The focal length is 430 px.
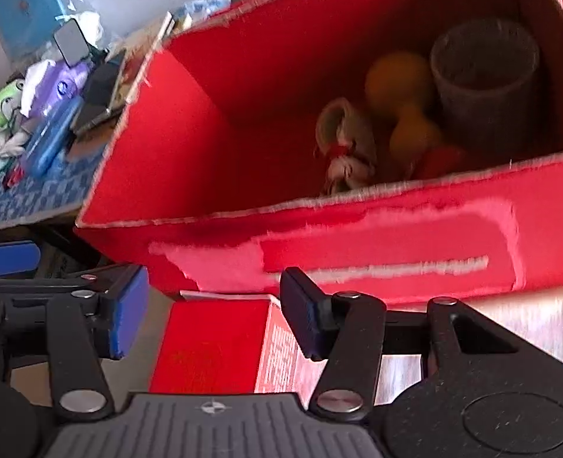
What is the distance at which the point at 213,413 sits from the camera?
2.29 inches

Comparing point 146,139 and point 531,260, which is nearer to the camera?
point 531,260

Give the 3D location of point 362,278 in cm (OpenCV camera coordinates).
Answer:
(4.5, 2.8, 23.8)

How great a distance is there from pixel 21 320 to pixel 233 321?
19.8cm

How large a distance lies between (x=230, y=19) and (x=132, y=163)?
13.8cm

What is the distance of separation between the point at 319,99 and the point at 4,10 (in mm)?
868

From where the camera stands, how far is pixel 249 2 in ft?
0.99

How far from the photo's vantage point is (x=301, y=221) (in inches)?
7.56

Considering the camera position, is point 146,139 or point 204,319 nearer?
point 204,319

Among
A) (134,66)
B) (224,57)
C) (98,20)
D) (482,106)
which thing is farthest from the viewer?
(98,20)

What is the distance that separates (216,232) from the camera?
0.700 feet

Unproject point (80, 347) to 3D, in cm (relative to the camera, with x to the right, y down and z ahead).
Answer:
(-3.4, 2.2, 7.0)

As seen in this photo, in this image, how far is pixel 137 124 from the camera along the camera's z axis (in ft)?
1.02

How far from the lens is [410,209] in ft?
0.57

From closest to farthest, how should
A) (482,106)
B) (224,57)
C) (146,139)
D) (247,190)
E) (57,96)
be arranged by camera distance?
(482,106) → (146,139) → (224,57) → (247,190) → (57,96)

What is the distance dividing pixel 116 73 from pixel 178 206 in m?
0.39

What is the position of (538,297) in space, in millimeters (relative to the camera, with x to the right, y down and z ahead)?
(158, 46, 233)

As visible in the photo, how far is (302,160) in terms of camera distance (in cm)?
37.8

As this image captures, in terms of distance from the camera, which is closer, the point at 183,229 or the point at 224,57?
the point at 183,229

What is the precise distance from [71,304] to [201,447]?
1.98 inches

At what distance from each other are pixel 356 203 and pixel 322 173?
18.8 centimetres

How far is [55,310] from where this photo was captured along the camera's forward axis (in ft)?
0.27

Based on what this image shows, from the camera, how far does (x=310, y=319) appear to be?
10.2 centimetres
